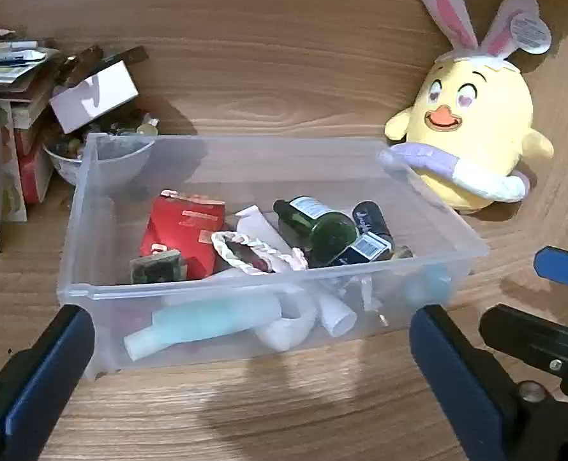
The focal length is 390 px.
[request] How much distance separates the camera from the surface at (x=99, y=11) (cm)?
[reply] 29.8 centimeters
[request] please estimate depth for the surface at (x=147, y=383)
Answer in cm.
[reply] 20.6 centimeters
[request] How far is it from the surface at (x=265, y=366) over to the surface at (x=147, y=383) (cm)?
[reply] 7.2 centimeters
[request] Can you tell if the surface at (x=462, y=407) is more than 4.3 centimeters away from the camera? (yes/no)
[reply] Yes
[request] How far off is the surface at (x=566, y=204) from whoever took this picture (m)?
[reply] 0.362 meters
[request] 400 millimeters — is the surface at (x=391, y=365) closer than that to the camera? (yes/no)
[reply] Yes
